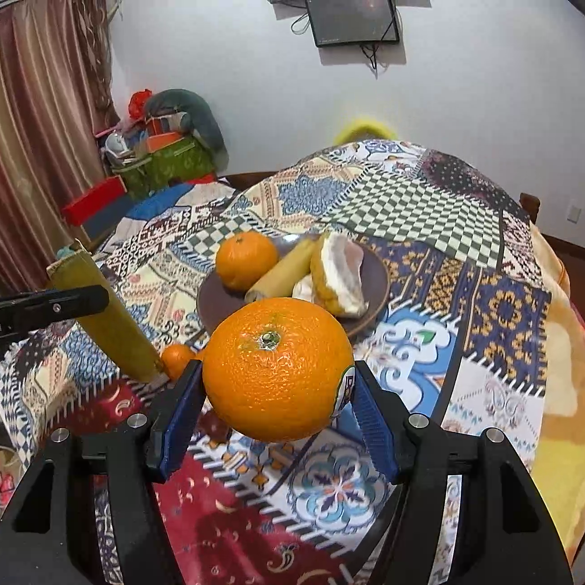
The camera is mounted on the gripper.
Prompt: need width of the large round orange seen at x=279, y=360
Measure in inches.
Response: roughly 2.2 inches

Prompt: Is the smaller orange seen at x=176, y=356 nearer to the camera than the large round orange seen at x=279, y=360, or the other way round?
Response: The large round orange, it seems.

Prompt: need distance the smaller orange seen at x=176, y=356 to the large round orange seen at x=279, y=360
Measure in inches.
Response: I get 5.1 inches.

